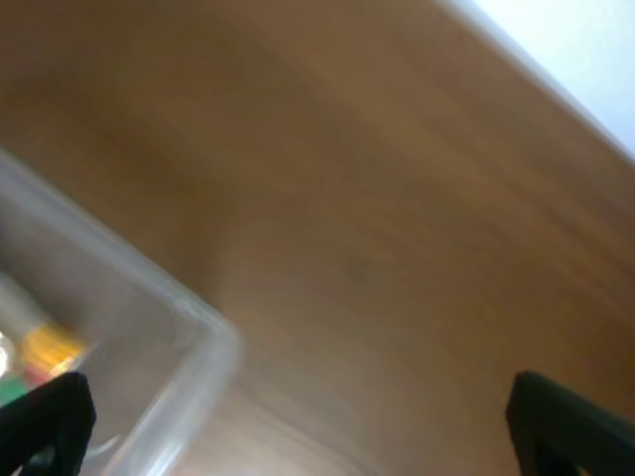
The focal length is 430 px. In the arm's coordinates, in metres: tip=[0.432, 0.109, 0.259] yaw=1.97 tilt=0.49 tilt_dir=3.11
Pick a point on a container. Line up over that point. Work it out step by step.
Container: at (158, 368)
Where the gripper would land: (223, 280)
Gap right in the image ≈ -0.053 m
Gap up in the image ≈ -0.071 m
Image right, in the arm's axes = (cos(yaw), sin(yaw)) = (cos(1.97), sin(1.97)) = (-0.389, 0.921)
Image up, in the arm's axes = (-sin(yaw), cos(yaw)) = (-0.921, -0.389)
Move = gap right × image right + gap up × image up = -0.053 × (-0.389, 0.921) + (-0.071) × (-0.921, -0.389) = (0.086, -0.021) m
New position = tip + move = (0.432, 0.109) + (0.086, -0.021) = (0.518, 0.088) m
Length of the move = √(0.086² + (-0.021)²) = 0.089 m
Lined up before the move (within 0.02 m)? 0.089 ≥ 0.02, so no
